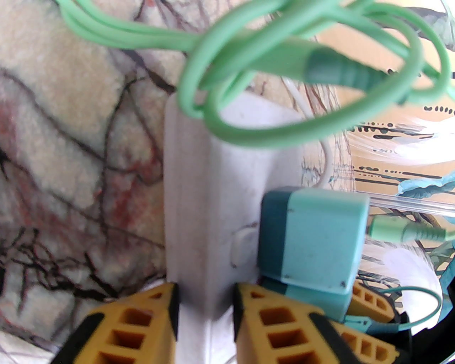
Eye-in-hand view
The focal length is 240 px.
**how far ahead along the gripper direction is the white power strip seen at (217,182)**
0.7 cm

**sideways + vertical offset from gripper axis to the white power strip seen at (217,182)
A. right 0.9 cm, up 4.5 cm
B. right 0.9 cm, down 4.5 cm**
A.

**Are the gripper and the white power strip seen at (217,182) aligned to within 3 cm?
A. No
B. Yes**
A.

